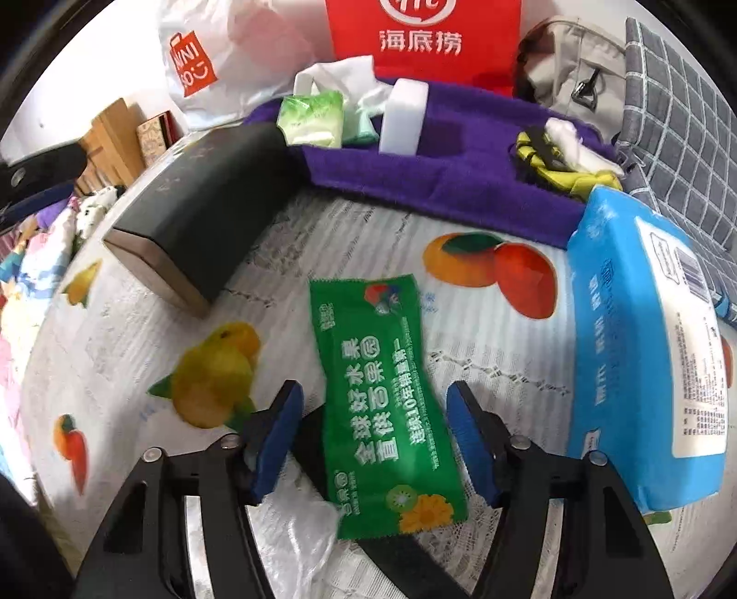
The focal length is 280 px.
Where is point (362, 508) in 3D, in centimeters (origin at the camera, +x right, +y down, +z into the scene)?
(-0.5, 8.0, 9.7)

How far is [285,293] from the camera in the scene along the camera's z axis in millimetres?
153

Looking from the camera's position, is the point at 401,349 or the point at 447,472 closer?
the point at 447,472

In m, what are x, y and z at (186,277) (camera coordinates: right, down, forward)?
(-0.097, -0.019, 0.123)

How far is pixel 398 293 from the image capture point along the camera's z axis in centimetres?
14.6

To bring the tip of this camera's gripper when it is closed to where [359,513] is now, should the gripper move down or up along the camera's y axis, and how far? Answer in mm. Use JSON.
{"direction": "down", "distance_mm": 46}

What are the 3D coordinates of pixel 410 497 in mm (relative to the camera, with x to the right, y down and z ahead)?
(15, 75, 98)

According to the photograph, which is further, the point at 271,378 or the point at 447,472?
the point at 271,378

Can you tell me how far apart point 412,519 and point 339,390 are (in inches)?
2.60

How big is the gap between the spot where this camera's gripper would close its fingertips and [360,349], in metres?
0.02

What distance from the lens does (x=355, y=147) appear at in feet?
0.70

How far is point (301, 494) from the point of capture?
0.333 feet

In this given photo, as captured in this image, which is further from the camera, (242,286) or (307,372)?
(242,286)

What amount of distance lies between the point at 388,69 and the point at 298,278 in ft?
0.98

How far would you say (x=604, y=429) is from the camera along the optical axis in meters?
0.08

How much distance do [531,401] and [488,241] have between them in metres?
0.10

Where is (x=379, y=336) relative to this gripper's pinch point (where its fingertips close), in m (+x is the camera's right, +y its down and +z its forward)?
(0.001, -0.026, 0.006)

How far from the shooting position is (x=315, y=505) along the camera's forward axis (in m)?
0.10

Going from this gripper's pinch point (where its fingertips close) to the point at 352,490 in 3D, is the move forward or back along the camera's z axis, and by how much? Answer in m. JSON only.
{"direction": "back", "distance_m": 0.028}

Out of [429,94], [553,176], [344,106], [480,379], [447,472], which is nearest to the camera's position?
[447,472]

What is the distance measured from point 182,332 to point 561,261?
242 mm

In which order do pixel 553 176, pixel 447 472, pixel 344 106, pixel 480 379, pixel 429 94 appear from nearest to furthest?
pixel 447 472 → pixel 480 379 → pixel 553 176 → pixel 344 106 → pixel 429 94

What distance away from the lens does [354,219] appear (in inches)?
6.94

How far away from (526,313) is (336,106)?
0.21m

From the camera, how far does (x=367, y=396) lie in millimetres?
121

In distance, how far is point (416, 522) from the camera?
0.09 meters

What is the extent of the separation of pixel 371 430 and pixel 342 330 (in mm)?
50
